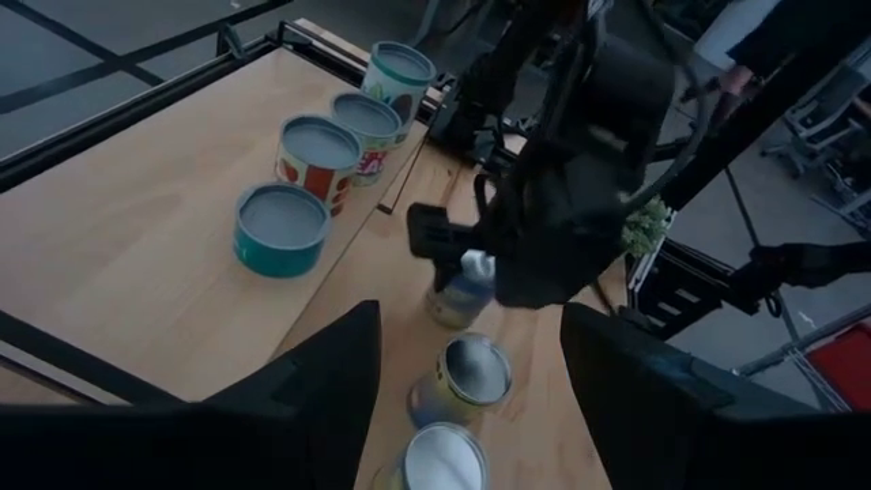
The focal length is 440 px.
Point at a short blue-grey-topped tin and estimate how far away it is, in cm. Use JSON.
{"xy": [282, 217], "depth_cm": 31.6}
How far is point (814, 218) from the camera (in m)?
3.81
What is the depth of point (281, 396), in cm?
6.0
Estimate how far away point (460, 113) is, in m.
0.75
